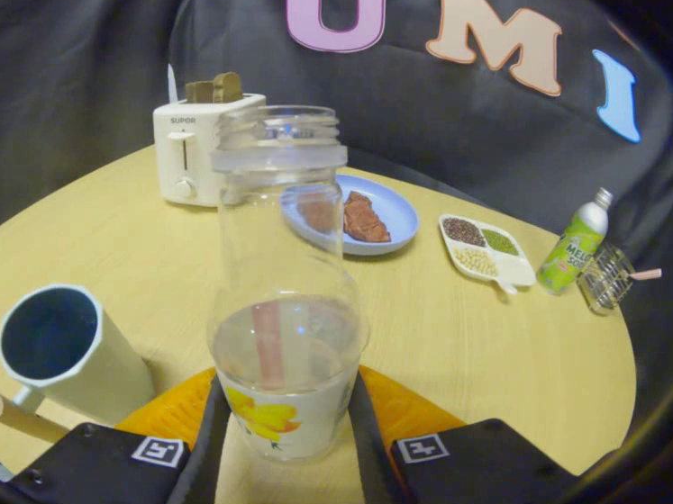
Prompt: Estimate depth: the surface at (366, 229). Measure in millimeters.
Response: 379

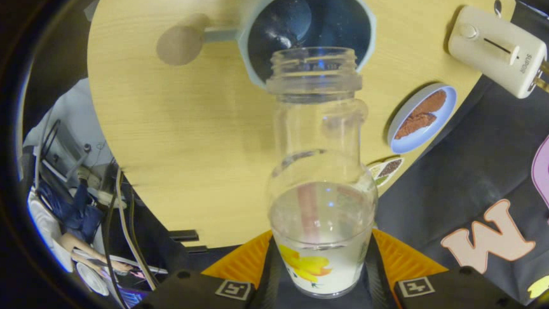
Prompt: Estimate depth: the surface at (227, 227). Measure in millimeters.
Response: 574

